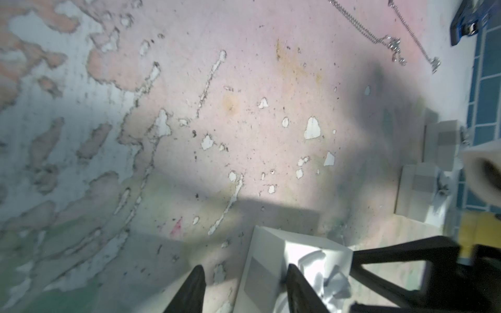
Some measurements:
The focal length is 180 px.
how far should the hand go to the side and up or down to be in front of the white box at x=277, y=249
Measure in mm.
Answer: 18 mm right and 4 mm up, roughly.
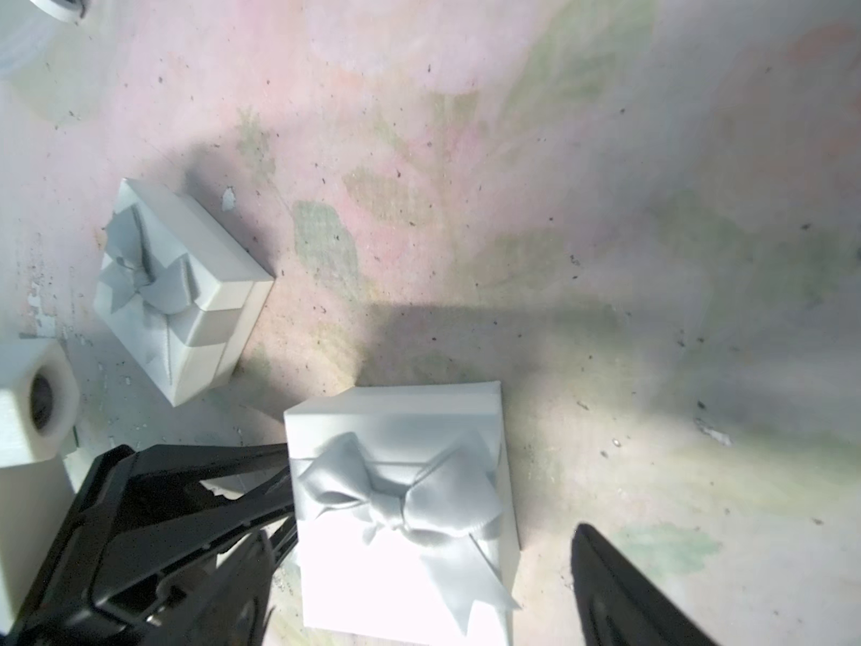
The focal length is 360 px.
how far should the hand go to the side and up or down to be in front of the white bow-topped box at x=184, y=288
Measure in mm.
Answer: 99 mm left and 35 mm up, roughly.
